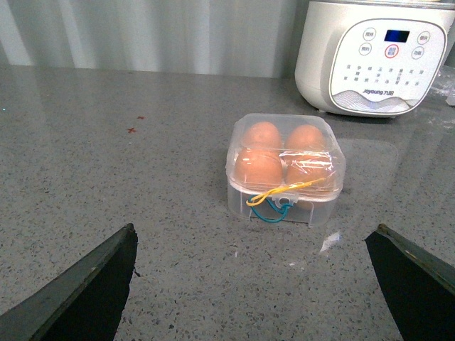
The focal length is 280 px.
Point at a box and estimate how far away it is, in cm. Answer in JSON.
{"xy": [286, 158], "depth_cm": 24.0}
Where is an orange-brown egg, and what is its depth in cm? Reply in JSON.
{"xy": [258, 170], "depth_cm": 22.9}
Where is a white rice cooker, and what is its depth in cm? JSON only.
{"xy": [370, 60], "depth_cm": 39.6}
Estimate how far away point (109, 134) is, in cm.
37.9
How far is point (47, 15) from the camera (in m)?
0.614
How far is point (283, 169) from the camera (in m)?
0.237
